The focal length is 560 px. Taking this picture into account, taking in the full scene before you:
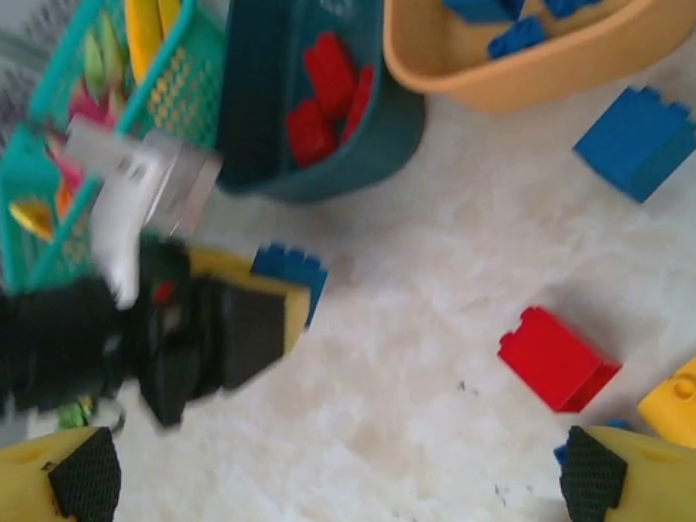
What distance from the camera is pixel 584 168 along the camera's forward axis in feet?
0.974

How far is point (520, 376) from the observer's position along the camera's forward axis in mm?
263

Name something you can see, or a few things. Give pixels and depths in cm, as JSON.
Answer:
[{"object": "orange container", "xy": [451, 61], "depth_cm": 35.9}, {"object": "red lego", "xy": [555, 357], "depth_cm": 25.3}]

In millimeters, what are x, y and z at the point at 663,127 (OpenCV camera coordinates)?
(139, -59, 244)

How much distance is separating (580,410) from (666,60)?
7.09 inches

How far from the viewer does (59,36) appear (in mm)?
791

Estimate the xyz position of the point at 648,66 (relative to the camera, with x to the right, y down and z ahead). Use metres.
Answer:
(0.152, -0.099, 0.281)

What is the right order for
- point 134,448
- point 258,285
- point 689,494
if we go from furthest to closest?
point 134,448, point 258,285, point 689,494

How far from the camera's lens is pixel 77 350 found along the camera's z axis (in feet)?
0.789

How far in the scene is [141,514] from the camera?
0.491 m

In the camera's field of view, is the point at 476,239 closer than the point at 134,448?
Yes

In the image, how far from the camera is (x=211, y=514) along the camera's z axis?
16.97 inches

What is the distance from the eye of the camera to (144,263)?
269 millimetres

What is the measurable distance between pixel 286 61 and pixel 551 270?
30.5 centimetres

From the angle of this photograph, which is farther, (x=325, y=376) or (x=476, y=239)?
(x=325, y=376)

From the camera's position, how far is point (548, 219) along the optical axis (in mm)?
304

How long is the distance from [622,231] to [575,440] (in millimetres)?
214

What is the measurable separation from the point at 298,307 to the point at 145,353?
0.277 ft
